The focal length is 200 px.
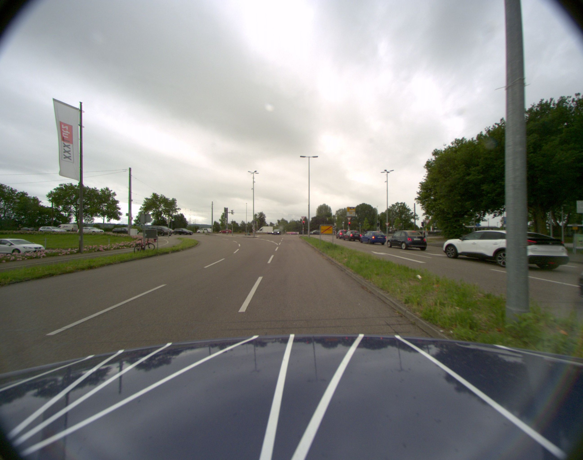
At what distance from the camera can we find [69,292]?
6.25 meters

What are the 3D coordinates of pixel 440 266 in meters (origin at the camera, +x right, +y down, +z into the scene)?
(6.21, 1.45, 8.60)

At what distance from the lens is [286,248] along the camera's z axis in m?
18.4

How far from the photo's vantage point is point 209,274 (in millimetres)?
8220

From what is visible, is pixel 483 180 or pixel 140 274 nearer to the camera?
pixel 140 274

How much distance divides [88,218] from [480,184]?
364ft

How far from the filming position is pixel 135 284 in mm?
7066

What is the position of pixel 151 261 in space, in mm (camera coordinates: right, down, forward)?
(-8550, 1788, 12432)

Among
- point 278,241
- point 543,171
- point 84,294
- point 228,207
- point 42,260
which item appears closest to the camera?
point 84,294

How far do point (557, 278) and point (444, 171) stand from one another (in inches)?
634

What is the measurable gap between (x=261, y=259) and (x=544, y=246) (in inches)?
467

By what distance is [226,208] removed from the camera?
4710cm

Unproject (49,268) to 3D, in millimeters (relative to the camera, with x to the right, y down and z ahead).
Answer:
(-10263, 1530, 8640)

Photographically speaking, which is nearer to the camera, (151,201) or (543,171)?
(543,171)

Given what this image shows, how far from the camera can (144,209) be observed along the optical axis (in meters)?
72.7

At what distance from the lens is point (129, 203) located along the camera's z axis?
35.5 metres

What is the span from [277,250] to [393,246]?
389 inches

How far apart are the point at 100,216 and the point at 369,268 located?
102 meters

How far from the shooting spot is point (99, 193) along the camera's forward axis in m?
73.4

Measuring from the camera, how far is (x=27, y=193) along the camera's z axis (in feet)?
253

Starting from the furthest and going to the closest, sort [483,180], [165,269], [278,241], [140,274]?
1. [278,241]
2. [483,180]
3. [165,269]
4. [140,274]

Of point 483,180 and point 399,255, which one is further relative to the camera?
point 483,180

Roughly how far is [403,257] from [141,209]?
287 feet
